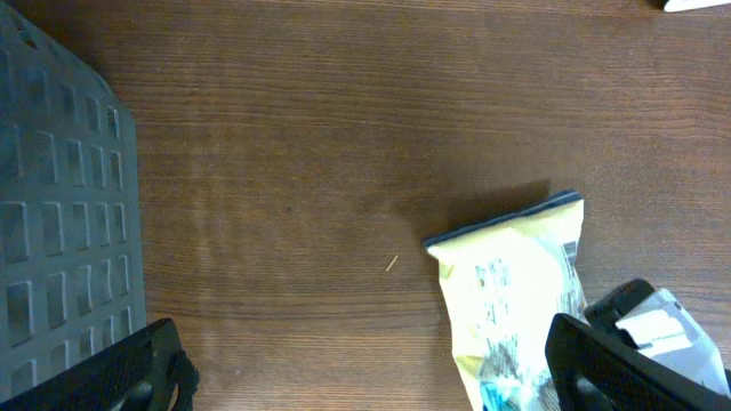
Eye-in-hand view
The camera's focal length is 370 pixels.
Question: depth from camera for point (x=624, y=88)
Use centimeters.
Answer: Roughly 32.6 centimeters.

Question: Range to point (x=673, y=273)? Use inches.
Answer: Roughly 12.8 inches from the viewpoint.

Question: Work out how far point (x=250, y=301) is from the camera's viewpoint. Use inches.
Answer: About 12.4 inches.

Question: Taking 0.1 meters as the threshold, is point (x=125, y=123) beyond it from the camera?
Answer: yes

